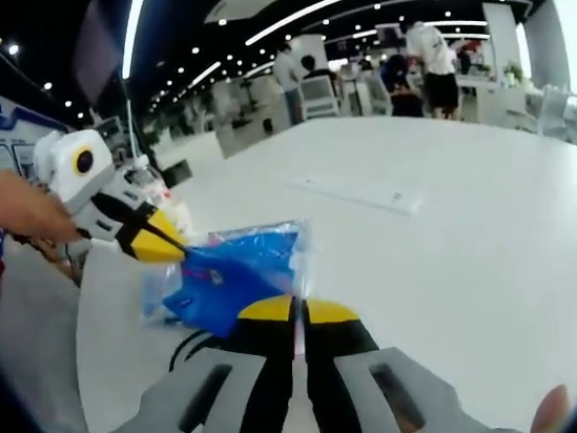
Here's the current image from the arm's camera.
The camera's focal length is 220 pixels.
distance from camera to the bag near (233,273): 15.6 centimetres
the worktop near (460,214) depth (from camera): 25.1 centimetres
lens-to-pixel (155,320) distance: 23.4 centimetres
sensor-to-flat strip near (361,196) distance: 37.0 centimetres
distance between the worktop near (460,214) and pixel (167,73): 599.4 centimetres
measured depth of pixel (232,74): 450.7 centimetres
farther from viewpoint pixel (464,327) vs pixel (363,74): Pixel (363,74)
